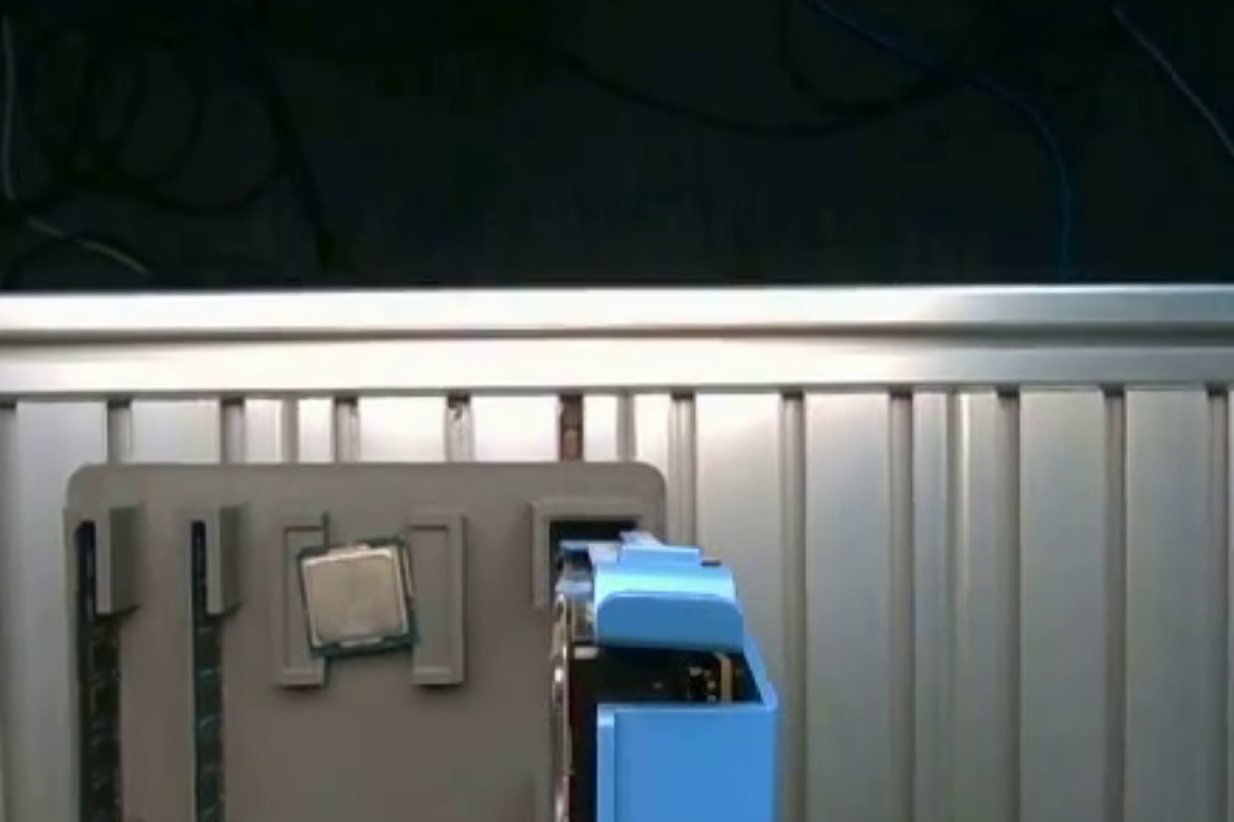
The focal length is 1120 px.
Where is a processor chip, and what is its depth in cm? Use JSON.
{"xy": [356, 584], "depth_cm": 37.7}
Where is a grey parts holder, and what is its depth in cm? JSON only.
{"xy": [283, 795], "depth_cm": 39.1}
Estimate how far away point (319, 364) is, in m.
0.396
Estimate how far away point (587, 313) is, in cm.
39.9
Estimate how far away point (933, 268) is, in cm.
123.7
